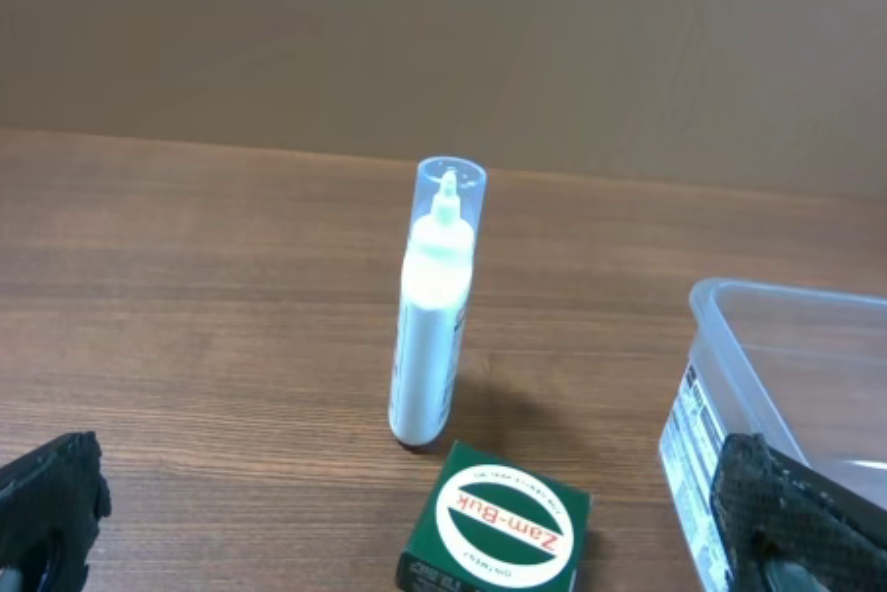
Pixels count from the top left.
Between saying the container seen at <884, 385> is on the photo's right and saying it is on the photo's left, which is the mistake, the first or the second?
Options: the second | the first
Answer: the second
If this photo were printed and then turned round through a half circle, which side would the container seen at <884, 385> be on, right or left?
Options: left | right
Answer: left
